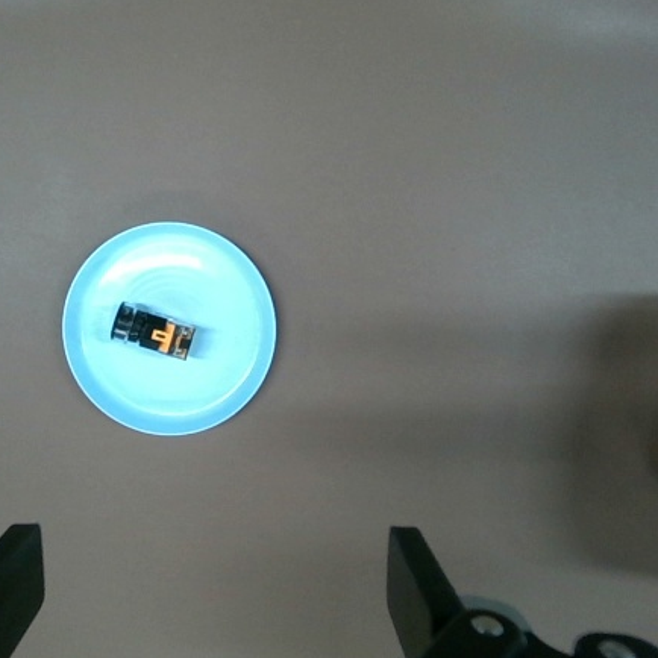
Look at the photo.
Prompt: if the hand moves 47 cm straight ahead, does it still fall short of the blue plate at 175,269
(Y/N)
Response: N

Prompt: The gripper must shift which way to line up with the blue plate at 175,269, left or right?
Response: The blue plate at 175,269 lies to the gripper's left.

